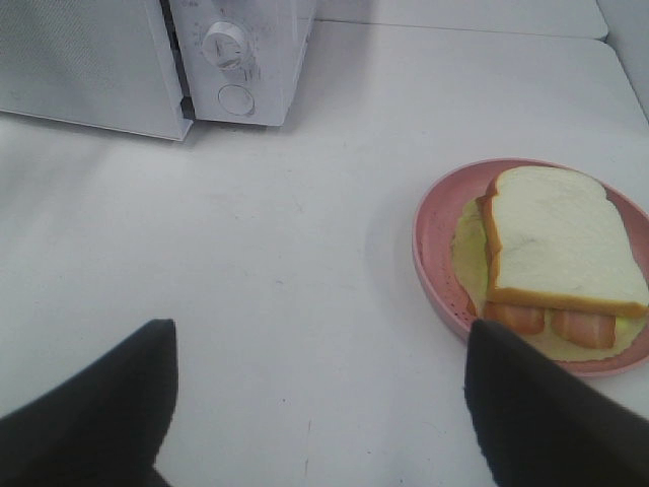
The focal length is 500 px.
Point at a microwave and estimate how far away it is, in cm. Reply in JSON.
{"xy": [138, 66], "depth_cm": 48.2}
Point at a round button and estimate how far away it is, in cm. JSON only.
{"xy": [235, 98], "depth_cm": 50.1}
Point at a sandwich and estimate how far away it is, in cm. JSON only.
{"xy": [544, 264], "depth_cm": 37.4}
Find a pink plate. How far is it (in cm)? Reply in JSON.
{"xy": [462, 185], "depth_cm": 46.6}
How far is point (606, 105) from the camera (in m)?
0.587
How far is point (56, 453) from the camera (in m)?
0.066
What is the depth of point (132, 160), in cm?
51.2
